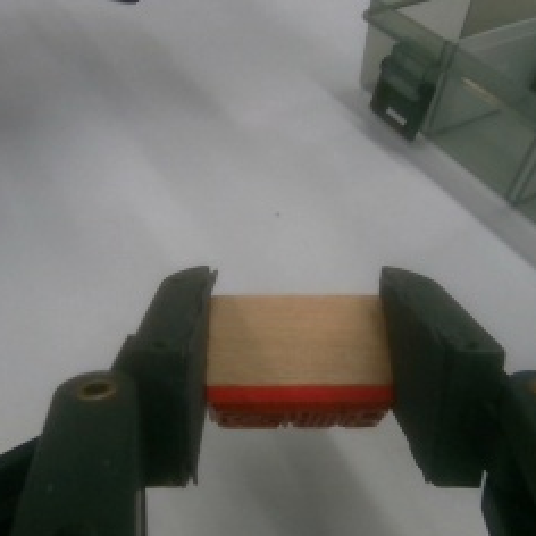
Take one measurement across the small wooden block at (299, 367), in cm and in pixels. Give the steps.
Actual size ≈ 2.4 cm
Edges: (299, 296), (299, 425)
Size in pixels = 425 - 296 = 129 px
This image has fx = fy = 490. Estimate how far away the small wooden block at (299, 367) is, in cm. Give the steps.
Distance = focal length * actual size / size in pixels = 490 * 2.4 / 129 = 9.1 cm
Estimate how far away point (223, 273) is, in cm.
16.9
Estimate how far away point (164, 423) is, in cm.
7.2
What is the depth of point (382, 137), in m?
0.21
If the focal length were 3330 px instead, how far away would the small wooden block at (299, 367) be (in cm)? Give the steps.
Distance = focal length * actual size / size in pixels = 3330 * 2.4 / 129 = 62.0 cm
